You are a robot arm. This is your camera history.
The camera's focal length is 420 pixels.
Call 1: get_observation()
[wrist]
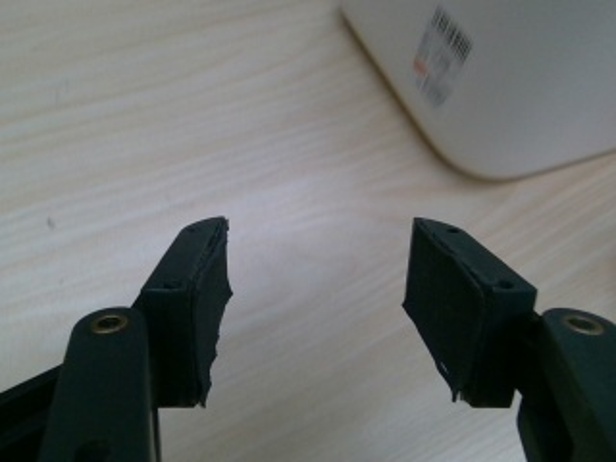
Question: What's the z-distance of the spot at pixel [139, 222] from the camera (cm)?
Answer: 17.8 cm

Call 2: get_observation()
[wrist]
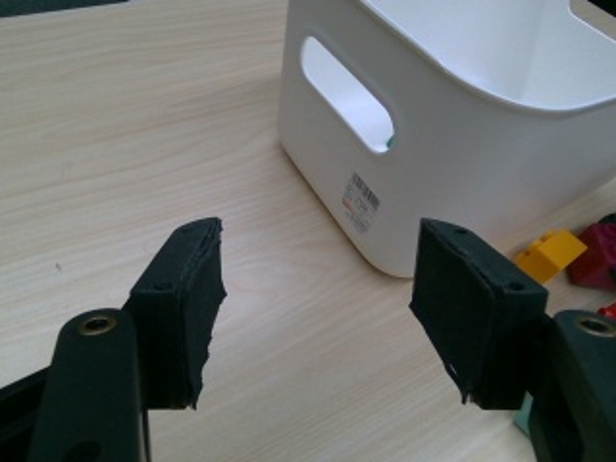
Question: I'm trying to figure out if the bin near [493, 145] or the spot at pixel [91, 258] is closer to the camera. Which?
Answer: the bin near [493, 145]

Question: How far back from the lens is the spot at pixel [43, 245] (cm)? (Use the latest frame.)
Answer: 25.0 cm

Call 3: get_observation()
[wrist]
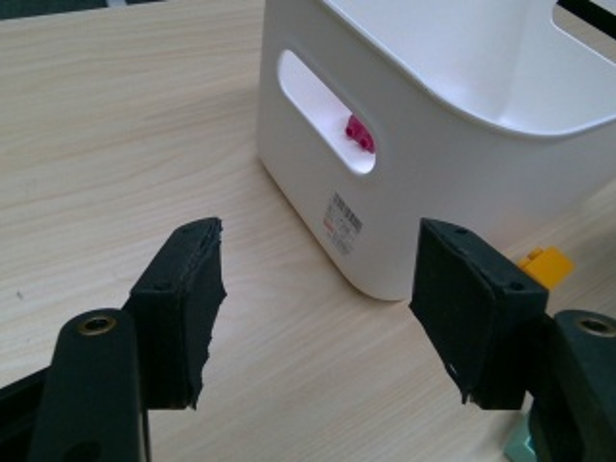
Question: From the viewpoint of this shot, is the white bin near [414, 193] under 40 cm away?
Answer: yes

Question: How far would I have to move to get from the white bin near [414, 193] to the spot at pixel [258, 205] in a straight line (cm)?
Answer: 13.8 cm

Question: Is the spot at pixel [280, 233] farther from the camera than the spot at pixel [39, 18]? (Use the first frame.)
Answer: no

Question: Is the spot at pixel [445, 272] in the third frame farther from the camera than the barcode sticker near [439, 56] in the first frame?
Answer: no

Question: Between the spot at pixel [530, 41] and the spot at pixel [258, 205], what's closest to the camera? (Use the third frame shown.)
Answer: the spot at pixel [258, 205]

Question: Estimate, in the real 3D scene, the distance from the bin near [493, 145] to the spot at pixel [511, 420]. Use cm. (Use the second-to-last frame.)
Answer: 15.9 cm

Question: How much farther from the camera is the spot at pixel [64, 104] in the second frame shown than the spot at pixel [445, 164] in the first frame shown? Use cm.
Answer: 11.3 cm

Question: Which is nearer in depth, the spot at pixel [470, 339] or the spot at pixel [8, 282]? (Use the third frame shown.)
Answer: the spot at pixel [470, 339]

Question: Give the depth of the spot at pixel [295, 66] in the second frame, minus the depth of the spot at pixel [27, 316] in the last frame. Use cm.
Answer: 3.6 cm

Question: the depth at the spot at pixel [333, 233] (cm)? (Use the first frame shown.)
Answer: 18.5 cm

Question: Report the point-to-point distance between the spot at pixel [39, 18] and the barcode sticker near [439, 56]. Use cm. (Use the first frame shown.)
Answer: 22.7 cm

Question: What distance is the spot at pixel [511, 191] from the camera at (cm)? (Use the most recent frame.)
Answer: 17.4 cm

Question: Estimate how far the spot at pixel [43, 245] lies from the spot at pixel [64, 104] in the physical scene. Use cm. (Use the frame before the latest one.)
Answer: 13.5 cm

